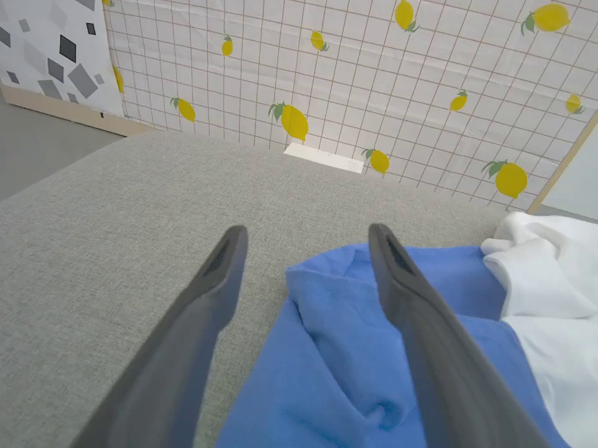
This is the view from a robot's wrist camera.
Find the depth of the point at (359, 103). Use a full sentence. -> Relative to the camera, the point at (359, 103) sits at a depth of 74.1 centimetres.
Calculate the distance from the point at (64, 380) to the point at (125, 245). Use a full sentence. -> As the crow flies, the point at (64, 380) to the point at (125, 245) is 9.0 centimetres.
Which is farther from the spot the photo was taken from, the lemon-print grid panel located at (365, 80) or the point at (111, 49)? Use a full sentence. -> Measured from the camera, the farther of the lemon-print grid panel located at (365, 80) and the point at (111, 49) is the point at (111, 49).
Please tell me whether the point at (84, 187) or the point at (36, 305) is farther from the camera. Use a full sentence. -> Looking at the point at (84, 187) and the point at (36, 305), the one further back is the point at (84, 187).
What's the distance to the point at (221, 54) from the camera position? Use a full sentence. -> Relative to the camera, the point at (221, 54) sits at a depth of 75.5 centimetres.
